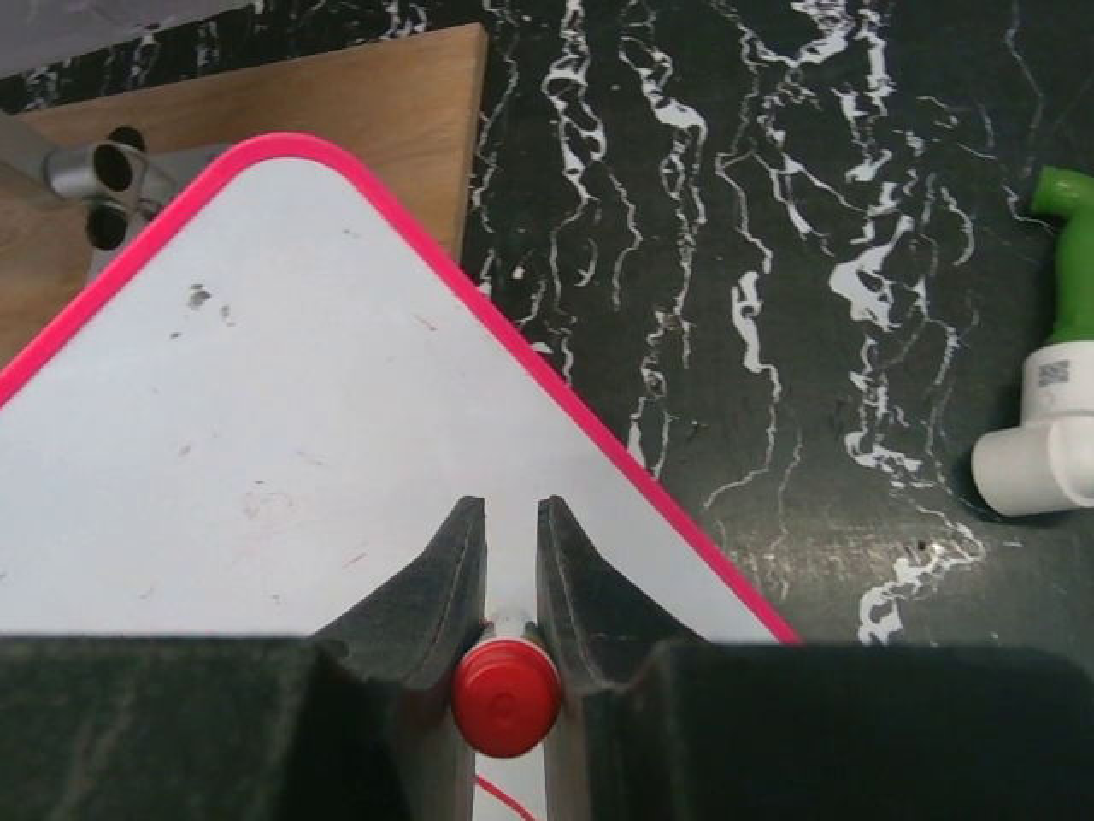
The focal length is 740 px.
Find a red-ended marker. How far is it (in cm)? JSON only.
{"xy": [506, 679], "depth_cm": 8.8}
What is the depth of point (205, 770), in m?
0.030
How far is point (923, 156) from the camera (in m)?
0.353
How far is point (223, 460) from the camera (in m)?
0.202
